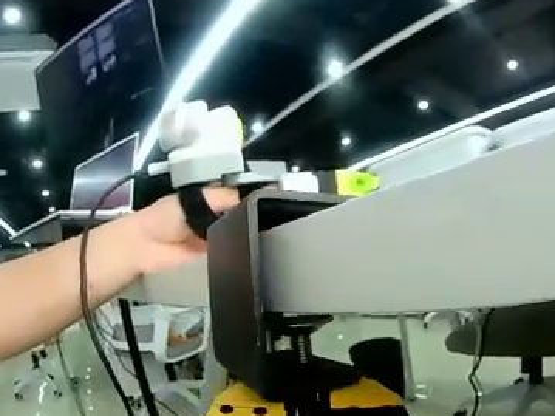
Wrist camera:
Which one's further back, the white desk near 529,221 or point 197,20?
Answer:
point 197,20
Estimate the distance between the camera and the retaining clip near 300,376. (Unit: inches)
Answer:
3.5
So how far is the black fixture near 245,289 from the white desk near 529,221? (Unit: inches)
Answer:
2.9
